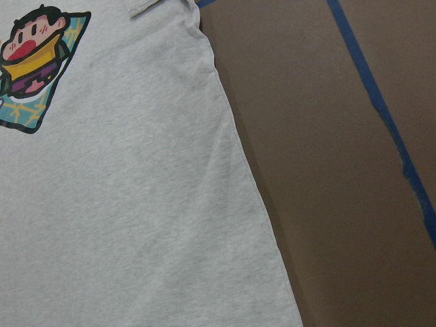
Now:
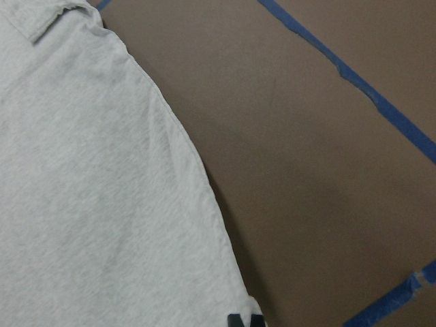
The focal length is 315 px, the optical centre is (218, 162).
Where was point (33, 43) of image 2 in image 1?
[131, 18]
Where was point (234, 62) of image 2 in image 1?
[308, 115]
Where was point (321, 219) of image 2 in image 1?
[332, 293]
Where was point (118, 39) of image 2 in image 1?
[210, 47]
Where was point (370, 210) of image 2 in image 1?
[378, 305]
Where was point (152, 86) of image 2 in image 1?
[228, 109]
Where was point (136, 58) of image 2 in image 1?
[220, 72]
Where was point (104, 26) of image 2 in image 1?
[200, 29]
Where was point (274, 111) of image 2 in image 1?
[328, 179]
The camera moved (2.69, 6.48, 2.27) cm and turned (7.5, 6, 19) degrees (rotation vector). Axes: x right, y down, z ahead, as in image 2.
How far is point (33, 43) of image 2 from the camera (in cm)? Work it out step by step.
Same point in image 1: (131, 18)
Lens distortion: small
Without the rotation = (131, 18) rotated by (-7.5, -6, -19) degrees = (63, 101)
Disparity in y = 101 - 43 = 58 px
Pixels from centre = 101 - 162 = -61 px
Depth = (focal length · move down - pixels from centre · move ahead) / disparity = (315 · 6.48 - (-61) · 2.27) / 58 = (2041.2 - (-138.47)) / 58 = 2179.67 / 58 = 37.6 cm
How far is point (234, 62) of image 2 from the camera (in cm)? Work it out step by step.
Same point in image 1: (308, 115)
Lens distortion: small
Without the rotation = (308, 115) rotated by (-7.5, -6, -19) degrees = (260, 136)
Disparity in y = 136 - 62 = 74 px
Pixels from centre = 136 - 162 = -26 px
Depth = (focal length · move down - pixels from centre · move ahead) / disparity = (315 · 6.48 - (-26) · 2.27) / 74 = (2041.2 - (-59.02)) / 74 = 2100.22 / 74 = 28.4 cm
